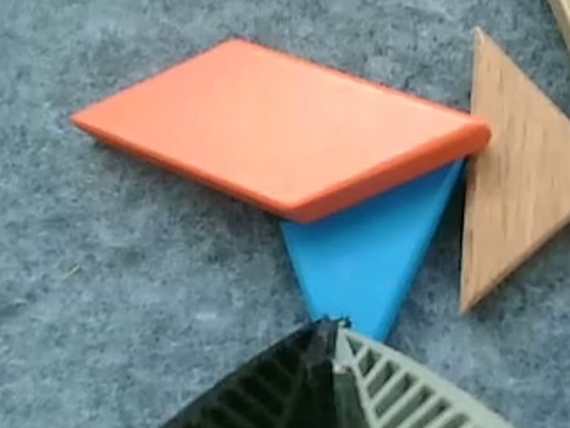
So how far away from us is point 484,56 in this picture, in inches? 4.8 in.
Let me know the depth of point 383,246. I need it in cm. 12.1 cm.
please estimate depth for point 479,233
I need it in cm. 11.8 cm.
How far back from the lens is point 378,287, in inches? 4.8 in.
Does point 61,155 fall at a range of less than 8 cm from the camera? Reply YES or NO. NO.
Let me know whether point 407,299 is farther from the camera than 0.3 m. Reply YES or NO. NO.
